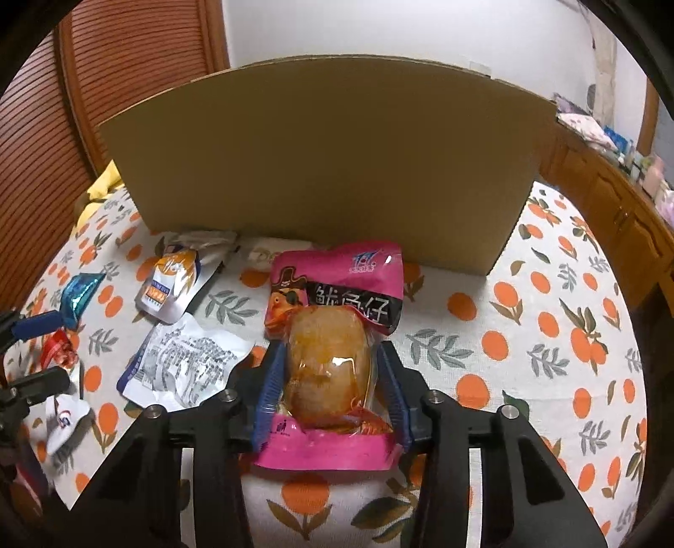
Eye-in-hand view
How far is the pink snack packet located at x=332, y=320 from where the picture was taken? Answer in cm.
10.4 centimeters.
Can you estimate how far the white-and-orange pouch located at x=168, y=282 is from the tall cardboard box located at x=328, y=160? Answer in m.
0.122 meters.
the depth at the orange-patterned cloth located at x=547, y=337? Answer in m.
0.121 meters.
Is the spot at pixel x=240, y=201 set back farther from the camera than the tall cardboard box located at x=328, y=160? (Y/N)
Y.
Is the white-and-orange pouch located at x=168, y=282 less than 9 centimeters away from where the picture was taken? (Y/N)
N.
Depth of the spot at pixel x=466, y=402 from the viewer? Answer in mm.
106 millimeters.
